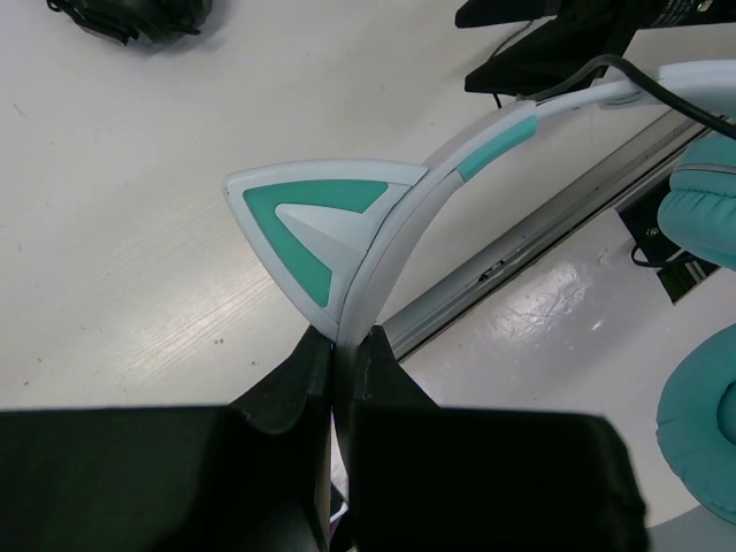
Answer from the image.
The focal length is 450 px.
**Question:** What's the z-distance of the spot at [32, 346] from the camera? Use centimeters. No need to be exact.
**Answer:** about 43 centimeters

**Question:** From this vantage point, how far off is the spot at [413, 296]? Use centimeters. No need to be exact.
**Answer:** about 47 centimeters

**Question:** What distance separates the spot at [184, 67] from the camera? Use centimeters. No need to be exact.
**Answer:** about 44 centimeters

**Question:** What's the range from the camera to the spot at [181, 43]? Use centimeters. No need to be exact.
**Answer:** about 44 centimeters

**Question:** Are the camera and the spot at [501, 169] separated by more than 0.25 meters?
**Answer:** yep

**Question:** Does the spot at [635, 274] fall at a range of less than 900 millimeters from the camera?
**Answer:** yep

